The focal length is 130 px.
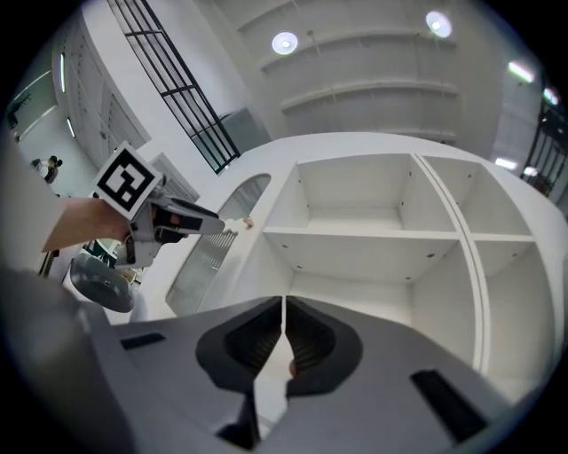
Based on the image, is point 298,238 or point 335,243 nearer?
point 335,243

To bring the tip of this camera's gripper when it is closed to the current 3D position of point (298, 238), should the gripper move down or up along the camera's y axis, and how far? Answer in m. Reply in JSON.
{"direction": "up", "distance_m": 0.033}

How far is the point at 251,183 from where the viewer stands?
1.700 ft

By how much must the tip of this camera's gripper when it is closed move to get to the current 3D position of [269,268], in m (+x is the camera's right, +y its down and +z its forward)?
(-0.030, 0.046, 0.214)

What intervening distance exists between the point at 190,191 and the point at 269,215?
75.72 inches

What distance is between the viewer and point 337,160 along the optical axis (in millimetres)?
404

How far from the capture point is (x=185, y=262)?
0.337m

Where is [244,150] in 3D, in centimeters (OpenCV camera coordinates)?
(-112.1, -218.8, 336.3)

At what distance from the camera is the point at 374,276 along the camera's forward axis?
30.8cm

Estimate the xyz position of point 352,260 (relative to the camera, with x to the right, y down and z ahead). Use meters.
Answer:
(0.151, 0.071, 0.275)

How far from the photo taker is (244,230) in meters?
0.307

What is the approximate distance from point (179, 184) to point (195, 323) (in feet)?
7.241

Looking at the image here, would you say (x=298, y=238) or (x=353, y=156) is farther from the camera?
(x=353, y=156)

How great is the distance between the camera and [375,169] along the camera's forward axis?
37.7cm

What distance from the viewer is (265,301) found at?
0.095m

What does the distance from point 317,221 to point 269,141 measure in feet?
11.212

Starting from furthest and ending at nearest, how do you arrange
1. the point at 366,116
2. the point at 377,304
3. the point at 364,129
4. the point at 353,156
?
the point at 364,129
the point at 366,116
the point at 353,156
the point at 377,304

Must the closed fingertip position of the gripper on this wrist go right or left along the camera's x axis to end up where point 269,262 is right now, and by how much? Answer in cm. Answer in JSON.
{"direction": "left", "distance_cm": 3.0}

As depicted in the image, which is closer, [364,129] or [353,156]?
[353,156]

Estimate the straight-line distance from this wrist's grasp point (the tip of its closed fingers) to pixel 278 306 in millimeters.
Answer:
14

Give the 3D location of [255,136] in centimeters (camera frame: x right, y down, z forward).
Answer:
(-77.2, -240.4, 308.3)

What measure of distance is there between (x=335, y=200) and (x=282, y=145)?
151.5cm

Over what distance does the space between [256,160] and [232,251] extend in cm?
168.1

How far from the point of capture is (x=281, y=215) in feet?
1.221

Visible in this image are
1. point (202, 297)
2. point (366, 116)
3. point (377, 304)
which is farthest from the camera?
point (366, 116)

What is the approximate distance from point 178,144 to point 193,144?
0.209 metres

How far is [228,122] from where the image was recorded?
2.701 metres
